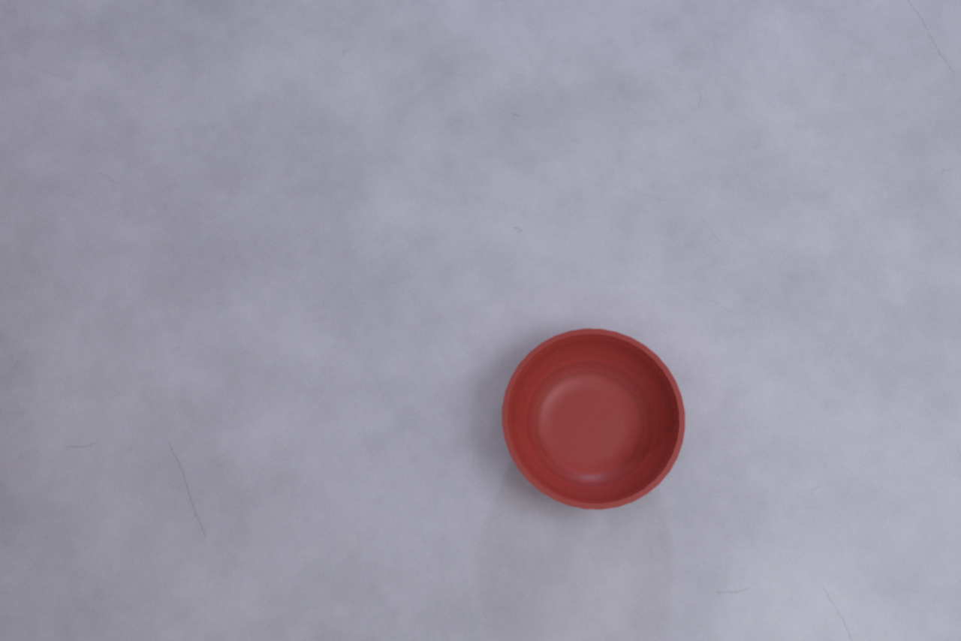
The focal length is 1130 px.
Prompt: Need depth of the bowl at (593, 419) from the camera. [cm] Format: JSON
Response: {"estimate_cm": 60.4}

Prompt: quick q: pixel (390, 29) under 32 centimetres from the cam? Format: JSON
Response: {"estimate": false}

Prompt: Please report the distance between the lens and pixel (771, 479). [cm] Format: JSON
Response: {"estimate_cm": 60.0}

Prompt: Range to pixel (750, 442) in cm? Format: JSON
Response: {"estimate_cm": 60.5}

